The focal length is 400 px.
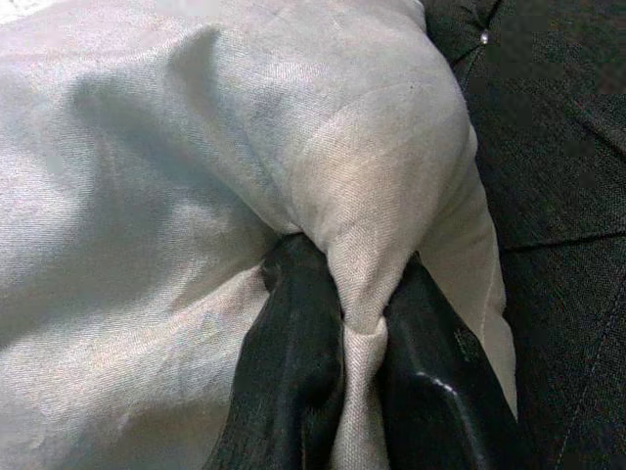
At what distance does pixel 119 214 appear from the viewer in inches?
3.41

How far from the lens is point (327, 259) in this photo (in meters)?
0.074

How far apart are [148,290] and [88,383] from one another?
21 mm

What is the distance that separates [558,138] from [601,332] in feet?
0.408

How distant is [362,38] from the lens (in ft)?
0.296

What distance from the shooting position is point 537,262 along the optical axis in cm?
25.1

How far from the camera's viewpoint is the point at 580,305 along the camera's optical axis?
0.713 ft

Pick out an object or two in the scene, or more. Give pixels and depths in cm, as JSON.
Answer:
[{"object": "pillow", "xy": [196, 176], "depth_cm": 8.9}]

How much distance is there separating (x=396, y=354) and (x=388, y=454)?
15 mm

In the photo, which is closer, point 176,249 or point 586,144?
point 176,249

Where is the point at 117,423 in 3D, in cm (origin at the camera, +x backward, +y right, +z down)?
(-7.8, -3.8, 3.7)

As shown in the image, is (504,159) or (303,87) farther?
(504,159)

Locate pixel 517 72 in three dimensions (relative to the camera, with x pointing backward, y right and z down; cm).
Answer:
(-31.4, 15.9, -12.4)

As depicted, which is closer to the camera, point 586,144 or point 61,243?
point 61,243

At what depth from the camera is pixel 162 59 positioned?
0.077 metres

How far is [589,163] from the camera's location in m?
0.232

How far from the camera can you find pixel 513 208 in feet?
0.928
